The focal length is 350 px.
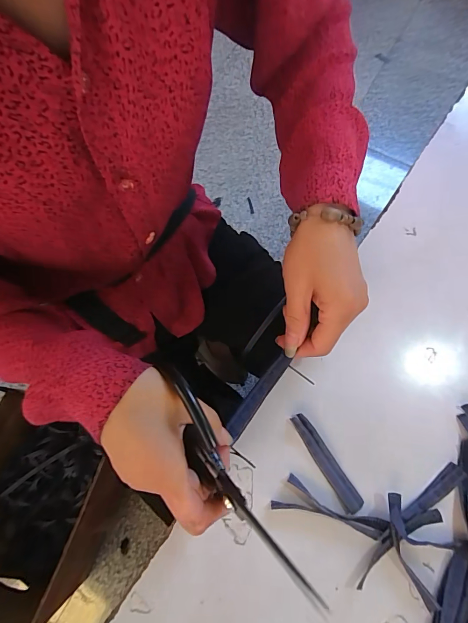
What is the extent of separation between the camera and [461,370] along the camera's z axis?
0.328 metres

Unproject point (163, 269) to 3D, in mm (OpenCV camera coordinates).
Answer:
(-92, -54, 455)

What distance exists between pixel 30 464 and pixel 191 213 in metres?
0.772

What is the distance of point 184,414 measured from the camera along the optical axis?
0.251 meters

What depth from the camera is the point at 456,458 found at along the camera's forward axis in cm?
30.3

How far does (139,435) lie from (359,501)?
0.639 feet

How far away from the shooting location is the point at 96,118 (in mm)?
222

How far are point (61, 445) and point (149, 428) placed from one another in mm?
814

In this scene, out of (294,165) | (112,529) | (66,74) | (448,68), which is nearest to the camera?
(66,74)

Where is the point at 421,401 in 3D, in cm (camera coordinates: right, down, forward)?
(17.1, 8.2, 32.0)

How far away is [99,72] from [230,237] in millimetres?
415

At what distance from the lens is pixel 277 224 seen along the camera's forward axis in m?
1.286

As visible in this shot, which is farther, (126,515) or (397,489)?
(126,515)

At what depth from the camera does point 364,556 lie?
0.280 meters

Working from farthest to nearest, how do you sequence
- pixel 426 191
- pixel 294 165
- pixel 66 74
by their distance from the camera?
pixel 426 191 > pixel 294 165 > pixel 66 74

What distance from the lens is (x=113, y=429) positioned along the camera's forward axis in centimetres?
23.7

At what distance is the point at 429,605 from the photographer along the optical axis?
0.269 metres

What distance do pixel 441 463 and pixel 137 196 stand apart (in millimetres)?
342

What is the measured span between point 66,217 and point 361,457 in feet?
1.013

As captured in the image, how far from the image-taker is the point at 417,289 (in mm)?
353

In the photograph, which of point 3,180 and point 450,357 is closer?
point 3,180

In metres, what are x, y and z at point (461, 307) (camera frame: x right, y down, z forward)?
(0.226, -0.004, 0.348)

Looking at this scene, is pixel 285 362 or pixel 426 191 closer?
pixel 285 362
